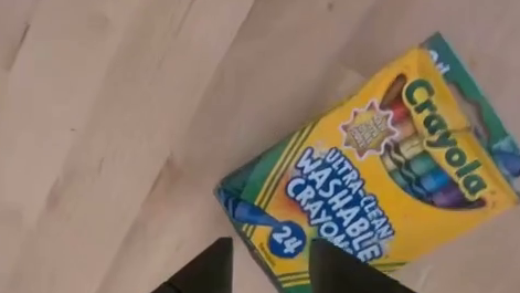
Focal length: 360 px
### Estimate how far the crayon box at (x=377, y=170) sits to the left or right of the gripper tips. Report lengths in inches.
1.7 in to the right.

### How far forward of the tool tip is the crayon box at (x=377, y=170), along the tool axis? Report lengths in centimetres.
Roughly 4.0 cm.

